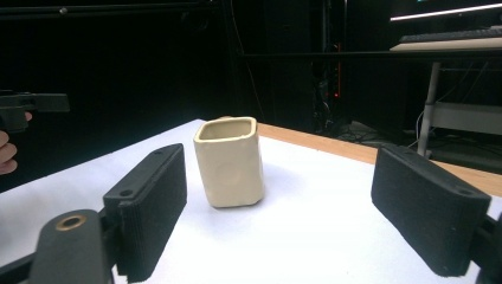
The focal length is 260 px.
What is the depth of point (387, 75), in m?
1.706
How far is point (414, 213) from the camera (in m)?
0.079
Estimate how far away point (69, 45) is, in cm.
97.9
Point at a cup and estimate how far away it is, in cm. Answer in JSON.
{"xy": [229, 161], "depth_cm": 32.5}
